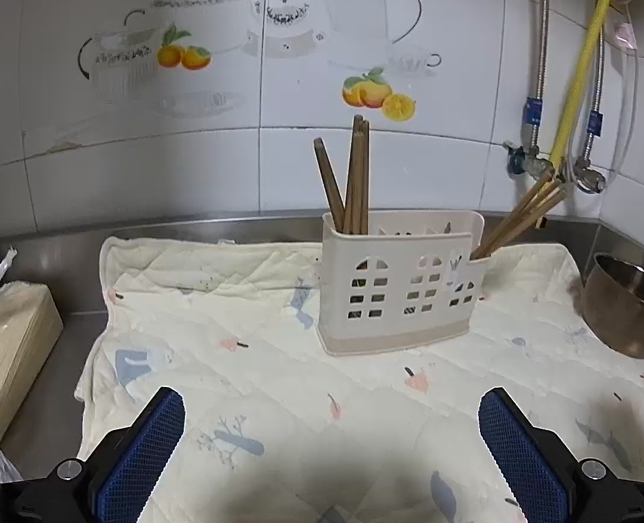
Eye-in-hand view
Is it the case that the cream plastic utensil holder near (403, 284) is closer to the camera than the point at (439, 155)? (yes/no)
yes
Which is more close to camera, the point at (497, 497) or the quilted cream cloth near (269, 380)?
point at (497, 497)
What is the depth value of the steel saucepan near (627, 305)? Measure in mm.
367
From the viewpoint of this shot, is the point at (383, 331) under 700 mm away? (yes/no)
yes
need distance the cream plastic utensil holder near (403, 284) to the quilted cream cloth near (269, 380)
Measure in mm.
167
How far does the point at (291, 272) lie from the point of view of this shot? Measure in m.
0.462
